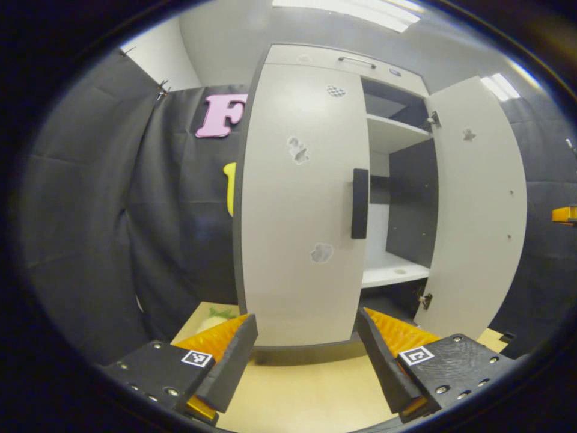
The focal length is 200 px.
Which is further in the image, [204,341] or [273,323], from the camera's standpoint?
[273,323]

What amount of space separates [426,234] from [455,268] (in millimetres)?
168

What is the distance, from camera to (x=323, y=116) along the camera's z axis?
0.362 metres

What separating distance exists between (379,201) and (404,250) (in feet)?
0.759

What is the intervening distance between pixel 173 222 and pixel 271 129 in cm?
71.8

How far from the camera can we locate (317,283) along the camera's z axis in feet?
1.261

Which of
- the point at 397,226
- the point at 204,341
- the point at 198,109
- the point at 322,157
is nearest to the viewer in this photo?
the point at 204,341

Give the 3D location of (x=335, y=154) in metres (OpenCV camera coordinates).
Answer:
(0.094, -0.146, 0.368)

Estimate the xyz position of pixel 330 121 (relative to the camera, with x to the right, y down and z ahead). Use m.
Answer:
(0.088, -0.236, 0.364)

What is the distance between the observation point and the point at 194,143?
81.8 cm

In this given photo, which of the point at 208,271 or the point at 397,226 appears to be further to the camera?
the point at 208,271

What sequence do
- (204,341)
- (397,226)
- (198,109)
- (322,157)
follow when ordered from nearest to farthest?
(204,341), (322,157), (397,226), (198,109)

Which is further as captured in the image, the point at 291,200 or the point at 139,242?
the point at 139,242

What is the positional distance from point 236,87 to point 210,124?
349mm

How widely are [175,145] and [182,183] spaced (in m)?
0.245

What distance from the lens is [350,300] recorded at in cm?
39.5

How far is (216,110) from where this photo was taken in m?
0.844

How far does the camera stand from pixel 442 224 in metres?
0.400

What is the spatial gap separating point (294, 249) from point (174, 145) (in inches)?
34.70

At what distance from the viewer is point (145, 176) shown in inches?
29.69

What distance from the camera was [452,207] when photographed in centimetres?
36.3

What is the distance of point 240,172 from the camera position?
1.163 ft

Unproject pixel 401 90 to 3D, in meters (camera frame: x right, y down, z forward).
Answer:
(0.332, -0.441, 0.386)
